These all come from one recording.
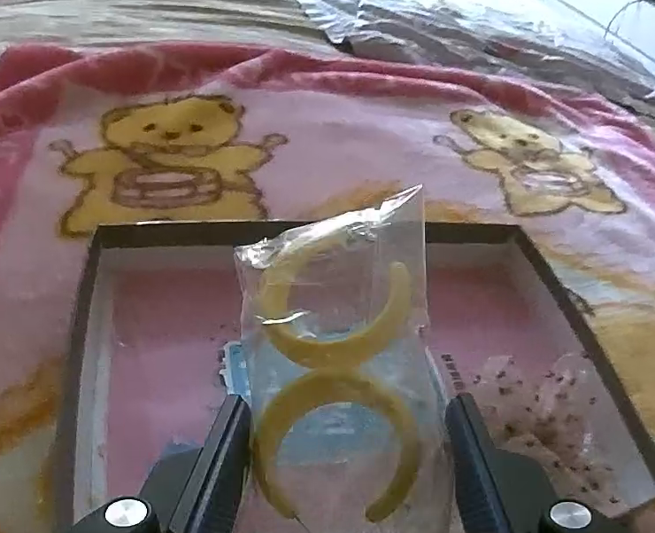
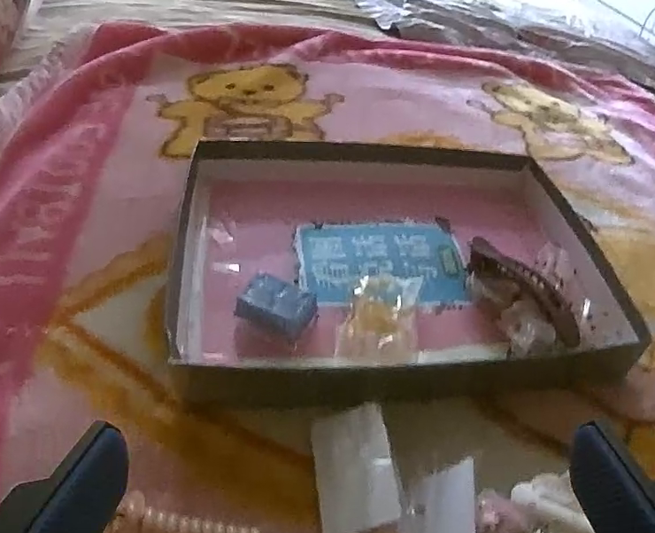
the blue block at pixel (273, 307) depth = 32 cm
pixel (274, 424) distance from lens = 28 cm
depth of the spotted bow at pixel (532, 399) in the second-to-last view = 28 cm
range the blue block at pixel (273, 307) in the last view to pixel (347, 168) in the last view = 18 cm
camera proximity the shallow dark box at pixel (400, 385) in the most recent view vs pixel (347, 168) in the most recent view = the shallow dark box at pixel (400, 385) in the most recent view
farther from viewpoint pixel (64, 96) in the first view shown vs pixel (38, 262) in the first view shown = pixel (64, 96) in the first view shown
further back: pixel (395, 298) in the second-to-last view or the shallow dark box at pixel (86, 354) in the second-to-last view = the shallow dark box at pixel (86, 354) in the second-to-last view
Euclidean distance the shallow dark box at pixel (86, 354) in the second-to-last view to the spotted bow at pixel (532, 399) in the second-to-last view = 24 cm
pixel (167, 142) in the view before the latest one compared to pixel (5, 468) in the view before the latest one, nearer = pixel (5, 468) in the view before the latest one
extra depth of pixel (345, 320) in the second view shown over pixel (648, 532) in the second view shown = 27 cm
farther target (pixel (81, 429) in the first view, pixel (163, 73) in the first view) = pixel (163, 73) in the first view
